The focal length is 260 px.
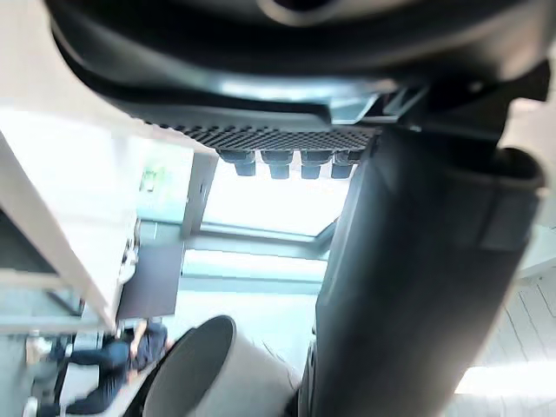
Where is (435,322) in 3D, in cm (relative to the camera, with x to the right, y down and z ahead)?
(3.1, 2.2, 5.6)

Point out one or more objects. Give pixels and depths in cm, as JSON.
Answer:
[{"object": "cup", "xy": [208, 370], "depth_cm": 11.7}]

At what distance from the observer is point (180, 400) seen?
11.8 cm

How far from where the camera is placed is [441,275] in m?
0.053

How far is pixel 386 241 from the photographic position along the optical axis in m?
0.058

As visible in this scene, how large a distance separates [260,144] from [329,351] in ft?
0.217

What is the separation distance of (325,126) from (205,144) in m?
0.045

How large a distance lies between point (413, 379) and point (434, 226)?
0.038 m

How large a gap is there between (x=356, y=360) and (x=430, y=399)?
0.020 m

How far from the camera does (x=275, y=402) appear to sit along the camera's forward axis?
4.55 inches

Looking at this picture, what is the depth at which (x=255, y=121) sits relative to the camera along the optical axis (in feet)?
0.195

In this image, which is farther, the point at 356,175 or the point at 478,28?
the point at 356,175

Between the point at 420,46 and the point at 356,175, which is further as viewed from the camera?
the point at 356,175

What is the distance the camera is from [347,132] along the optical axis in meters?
0.066

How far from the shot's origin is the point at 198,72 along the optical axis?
45 millimetres

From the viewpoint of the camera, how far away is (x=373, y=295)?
0.199 ft

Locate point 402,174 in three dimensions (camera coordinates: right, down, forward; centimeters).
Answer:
(2.4, -1.0, 5.4)
